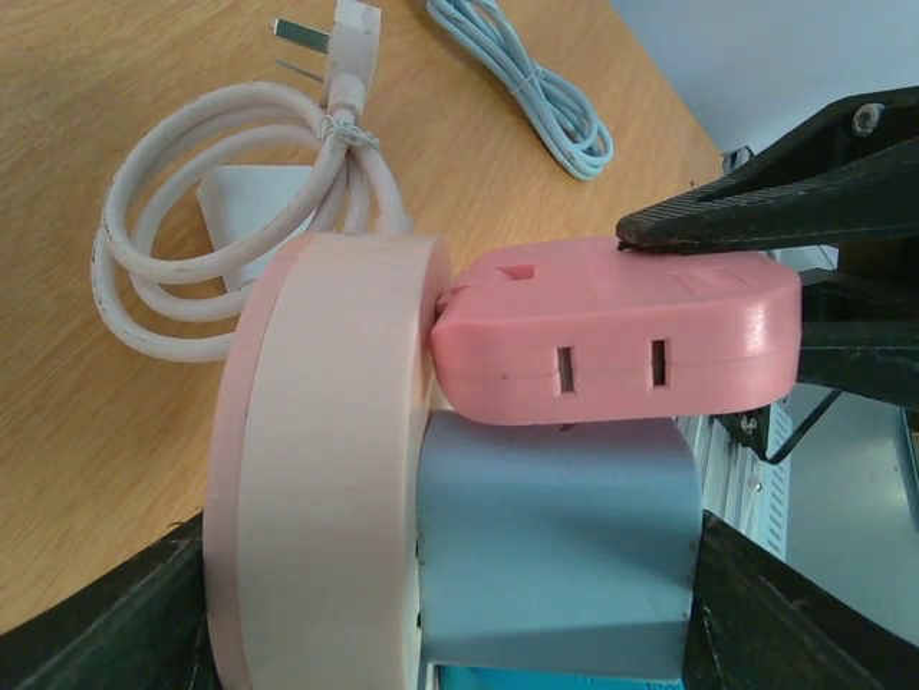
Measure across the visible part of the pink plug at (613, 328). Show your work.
Real span ≈ 5.6 cm
Edges: (431, 339), (801, 317)
Span in pixels = √((801 - 431)² + (339 - 317)²) = 371 px
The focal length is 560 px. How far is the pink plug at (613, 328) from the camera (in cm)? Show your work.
Depth = focal length × real span / span in pixels = 560 × 5.6 / 371 = 8.5 cm
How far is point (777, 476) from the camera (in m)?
0.49
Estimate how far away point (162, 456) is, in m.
0.21
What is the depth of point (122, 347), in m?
0.21
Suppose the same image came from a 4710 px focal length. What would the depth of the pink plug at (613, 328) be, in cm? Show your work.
Depth = focal length × real span / span in pixels = 4710 × 5.6 / 371 = 71.1 cm
